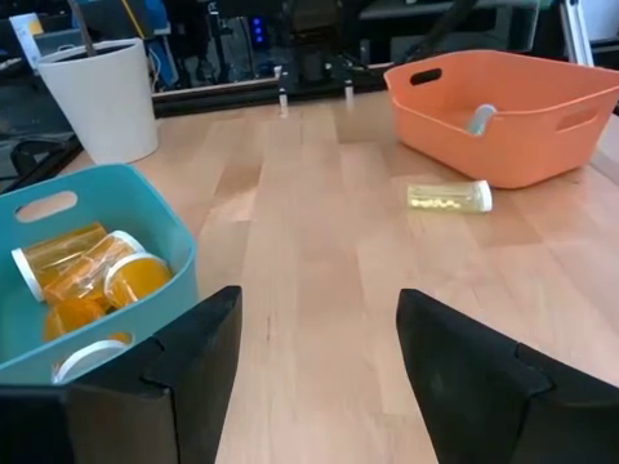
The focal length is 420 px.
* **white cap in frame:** Yes
